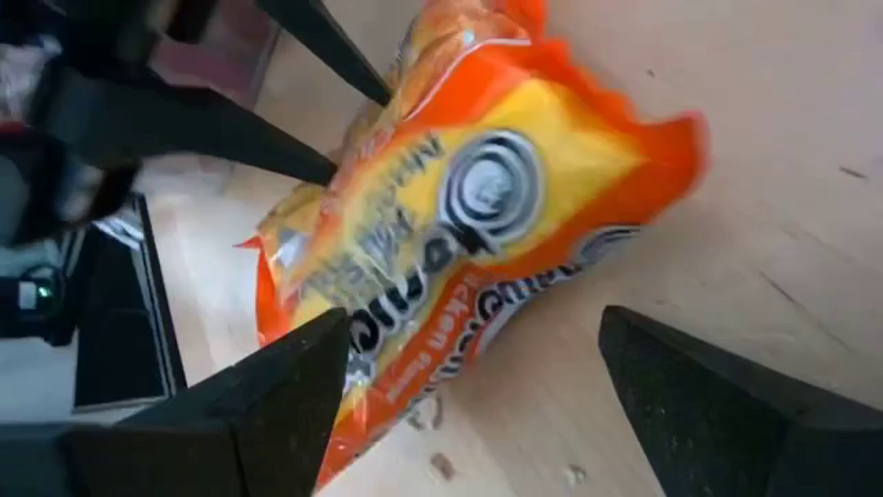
Query: Give the lateral move that would center the gripper on the packet. Reply in plain English.
Result: It's 0.002 meters right.
Query: Depth reading at the packet? Reply in plain English.
Result: 0.091 meters, roughly.
Query: Before grasping, in my camera's picture, do I need to go up or down to point straight at the packet? Reply in plain English.
Result: Up from the camera's view.
